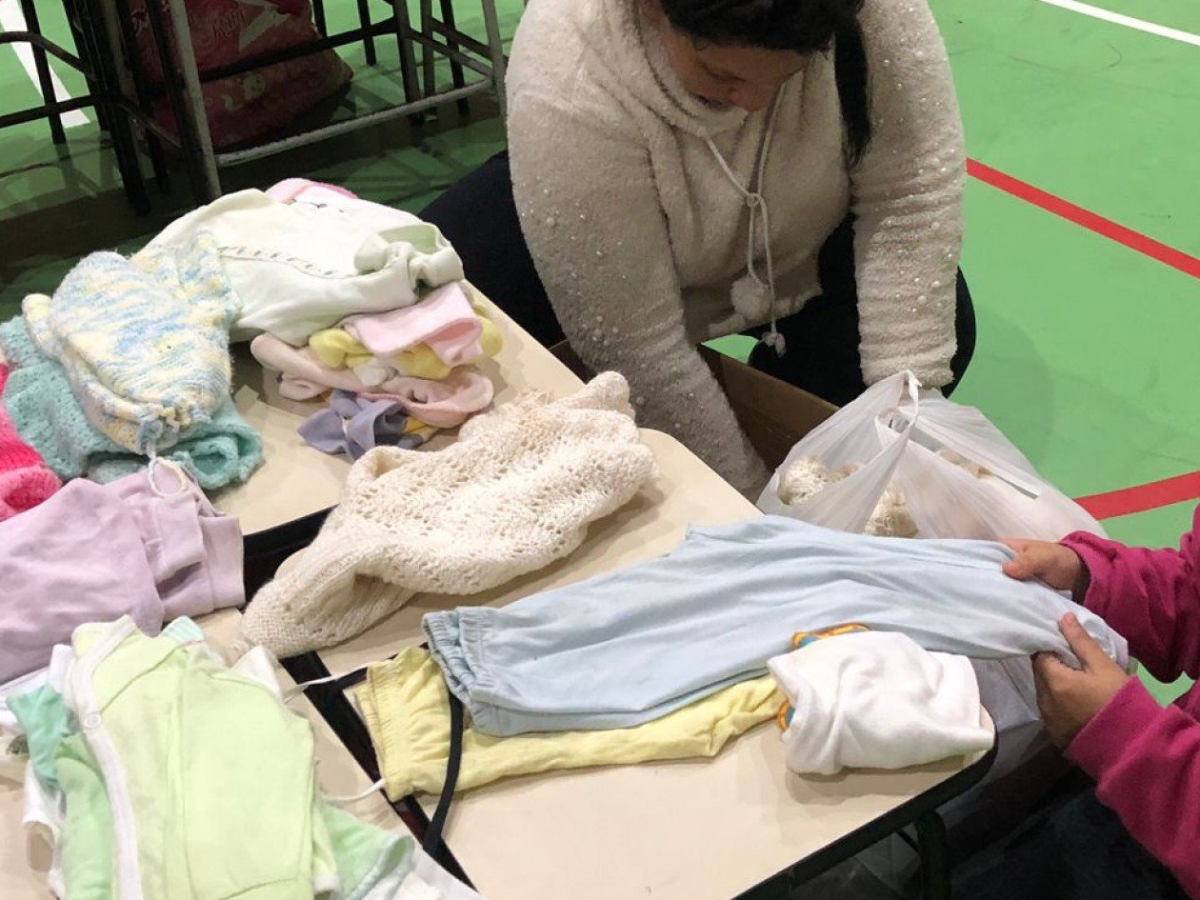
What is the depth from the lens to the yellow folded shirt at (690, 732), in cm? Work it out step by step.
Edges: (369, 735), (776, 683)
Actual span across the view ≈ 35.1 cm
Span in the image = √((776 - 369)² + (735 - 683)²) = 410 px
Focal length ≈ 1410 px
Depth = focal length × actual span / span in the image = 1410 × 35.1 / 410 = 120.7 cm
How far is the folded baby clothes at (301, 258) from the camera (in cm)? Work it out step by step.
Edges: (141, 252), (462, 276)
Actual span across the view ≈ 38.5 cm
Span in the image = √((462 - 141)² + (276 - 252)²) = 322 px
Depth = focal length × actual span / span in the image = 1410 × 38.5 / 322 = 168.6 cm
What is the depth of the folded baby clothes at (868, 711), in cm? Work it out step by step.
Edges: (783, 721), (992, 721)
Actual span across the view ≈ 17.6 cm
Span in the image = 992 - 783 = 209 px
Depth = focal length × actual span / span in the image = 1410 × 17.6 / 209 = 118.7 cm
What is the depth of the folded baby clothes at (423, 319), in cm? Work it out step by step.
Edges: (349, 331), (467, 290)
Actual span across the view ≈ 14.3 cm
Span in the image = √((467 - 349)² + (331 - 290)²) = 125 px
Depth = focal length × actual span / span in the image = 1410 × 14.3 / 125 = 161.3 cm
